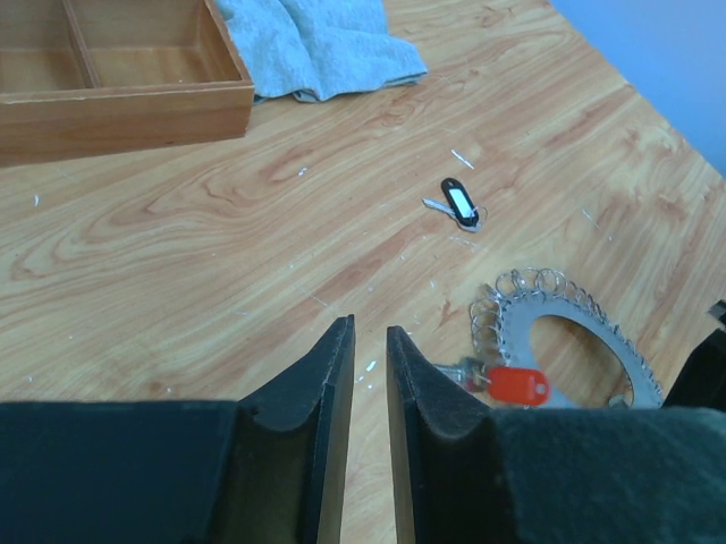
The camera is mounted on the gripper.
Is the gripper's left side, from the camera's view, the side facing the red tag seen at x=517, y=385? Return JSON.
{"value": "no"}
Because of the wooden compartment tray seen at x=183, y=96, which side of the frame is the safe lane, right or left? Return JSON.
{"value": "right"}
